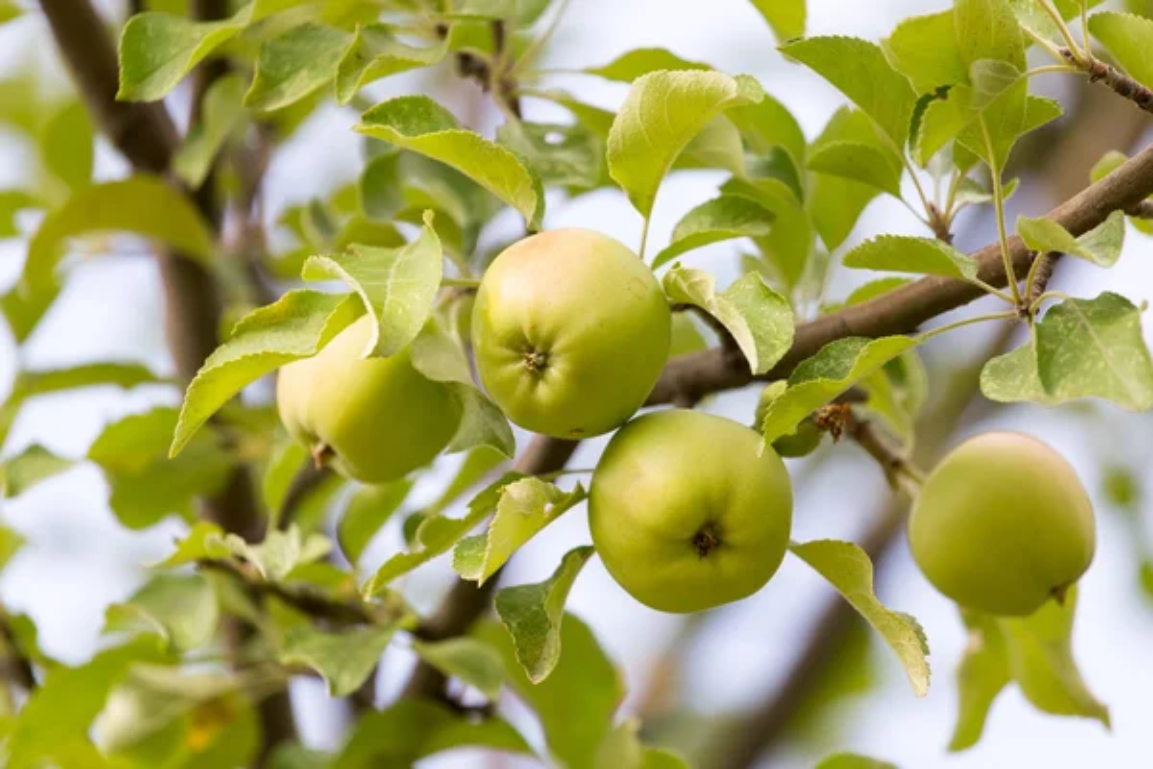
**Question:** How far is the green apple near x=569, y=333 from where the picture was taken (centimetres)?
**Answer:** 60.0

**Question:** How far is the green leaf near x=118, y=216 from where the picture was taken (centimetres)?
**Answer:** 92.6

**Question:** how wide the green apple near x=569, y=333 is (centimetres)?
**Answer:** 5.9

